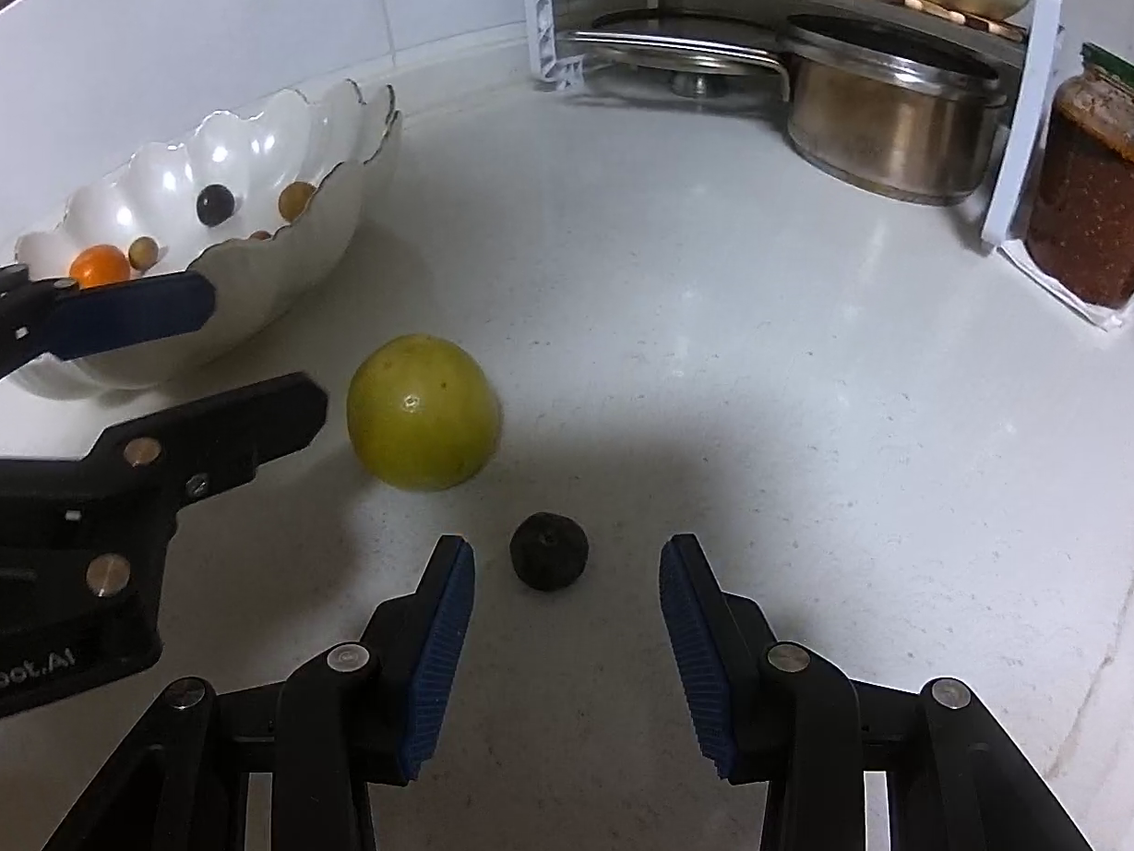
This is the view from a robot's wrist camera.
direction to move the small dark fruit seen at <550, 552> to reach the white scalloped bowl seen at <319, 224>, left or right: left
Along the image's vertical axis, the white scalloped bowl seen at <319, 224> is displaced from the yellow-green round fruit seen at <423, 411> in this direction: up.
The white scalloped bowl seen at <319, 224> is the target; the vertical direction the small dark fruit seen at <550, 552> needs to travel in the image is up.
